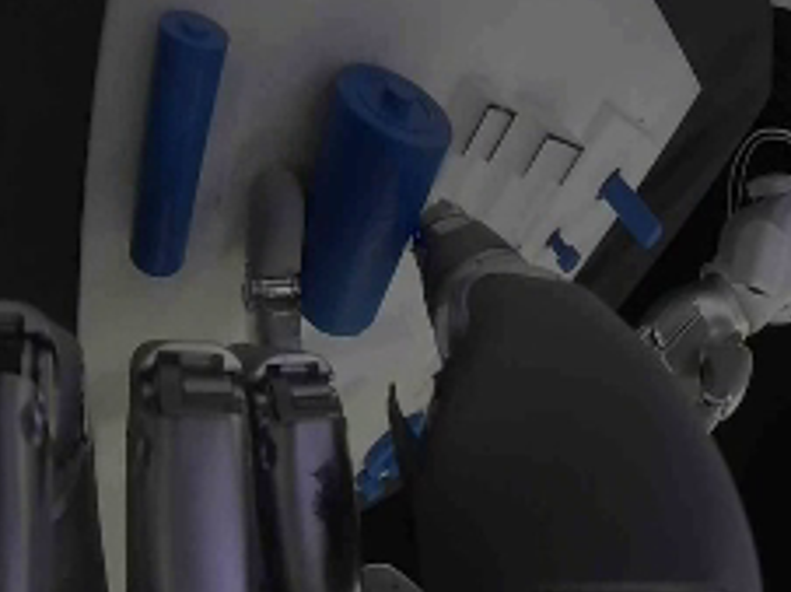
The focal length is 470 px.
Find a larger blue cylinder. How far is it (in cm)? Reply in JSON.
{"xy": [386, 141], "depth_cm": 10.6}
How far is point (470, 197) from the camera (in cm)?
17.5
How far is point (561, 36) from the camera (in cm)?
16.4
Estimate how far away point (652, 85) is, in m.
0.241
